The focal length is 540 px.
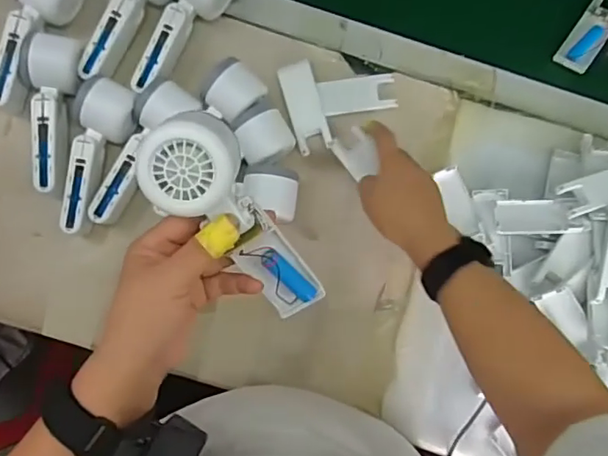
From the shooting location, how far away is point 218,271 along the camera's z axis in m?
0.39

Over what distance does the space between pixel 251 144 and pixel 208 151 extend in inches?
10.35

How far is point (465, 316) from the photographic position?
1.454ft

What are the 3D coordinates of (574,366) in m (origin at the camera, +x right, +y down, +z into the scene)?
(0.195, 0.100, 0.391)

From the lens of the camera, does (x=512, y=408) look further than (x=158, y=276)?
Yes

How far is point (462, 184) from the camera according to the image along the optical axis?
614mm

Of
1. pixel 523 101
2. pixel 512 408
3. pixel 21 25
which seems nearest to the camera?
pixel 512 408

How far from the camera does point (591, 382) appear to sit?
383 mm

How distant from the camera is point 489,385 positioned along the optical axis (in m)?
0.43

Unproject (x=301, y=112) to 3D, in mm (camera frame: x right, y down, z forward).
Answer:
(-3, -130, 618)

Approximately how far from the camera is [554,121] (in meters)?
0.62

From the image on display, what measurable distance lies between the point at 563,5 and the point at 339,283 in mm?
414

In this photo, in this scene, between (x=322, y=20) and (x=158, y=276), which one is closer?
(x=158, y=276)

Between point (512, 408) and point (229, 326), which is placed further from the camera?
point (229, 326)

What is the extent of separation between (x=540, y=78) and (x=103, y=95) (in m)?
0.49

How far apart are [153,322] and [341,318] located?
318 millimetres

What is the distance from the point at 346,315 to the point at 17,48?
45.2 cm

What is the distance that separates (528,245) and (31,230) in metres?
0.56

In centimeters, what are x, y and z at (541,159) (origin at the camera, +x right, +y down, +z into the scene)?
(27.2, -7.8, 62.7)

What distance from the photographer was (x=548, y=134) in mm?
626

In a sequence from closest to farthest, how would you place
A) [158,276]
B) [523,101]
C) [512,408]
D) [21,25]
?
[158,276]
[512,408]
[21,25]
[523,101]

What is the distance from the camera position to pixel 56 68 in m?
0.56

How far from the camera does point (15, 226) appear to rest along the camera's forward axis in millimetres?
599
